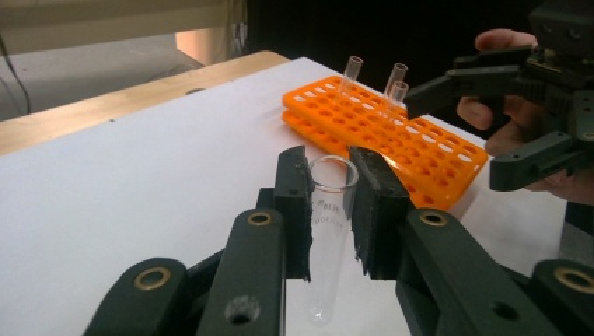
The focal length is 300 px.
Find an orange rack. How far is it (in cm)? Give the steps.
Pixel: (436, 161)
Endpoints: (287, 93), (466, 186)
Size in the image = √((466 − 287)² + (186 − 93)²) = 202 px
Physical size ≈ 23.9 cm
Distance from the camera = focal length × physical size / size in the image = 300 × 23.9 / 202 = 35.5 cm
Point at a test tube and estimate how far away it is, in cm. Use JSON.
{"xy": [335, 175], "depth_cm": 10.1}
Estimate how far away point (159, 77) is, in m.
1.818
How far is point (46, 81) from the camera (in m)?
1.617
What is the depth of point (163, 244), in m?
0.262
